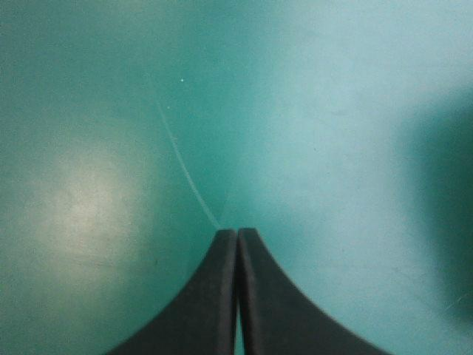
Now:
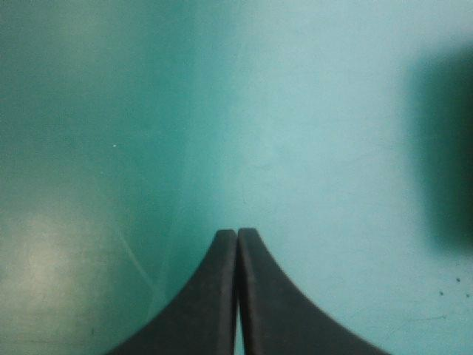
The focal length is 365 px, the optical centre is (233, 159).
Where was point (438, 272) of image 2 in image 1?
out of view
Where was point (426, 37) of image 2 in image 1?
out of view
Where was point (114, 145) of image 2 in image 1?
[182, 77]
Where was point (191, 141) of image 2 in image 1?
[262, 78]
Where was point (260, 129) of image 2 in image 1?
[338, 70]
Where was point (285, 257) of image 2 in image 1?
[352, 208]
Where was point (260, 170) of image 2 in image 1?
[333, 115]
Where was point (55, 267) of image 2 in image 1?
[121, 195]
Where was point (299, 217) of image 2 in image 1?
[372, 168]
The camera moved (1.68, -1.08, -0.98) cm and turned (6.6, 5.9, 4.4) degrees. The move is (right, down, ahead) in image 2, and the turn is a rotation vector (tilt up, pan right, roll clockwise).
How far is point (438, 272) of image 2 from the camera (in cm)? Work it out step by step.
Same point in image 1: out of view, so can't triangulate
Estimated depth ≈ 21.9 cm
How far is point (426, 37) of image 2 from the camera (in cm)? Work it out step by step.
Same point in image 1: out of view, so can't triangulate
Estimated depth ≈ 24.3 cm
